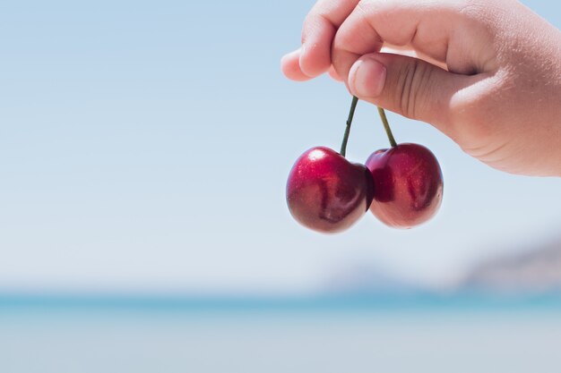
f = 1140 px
Input: How wide is the pair of cherries where the fingers would close on it? Measure in millimeters. Write numbers in words.
Output: Forty-six millimetres.
Input: From this vantage point, how far off is the cherry stem located at (349,125)? Measure in millimeters. Write numbers in words.
Output: Three hundred forty millimetres.
Input: Checking: how far is the pair of cherries located at (364,185) from the cherry stem located at (349,125)? Measure in millimeters. Write numbers in words.
Output: Nineteen millimetres.
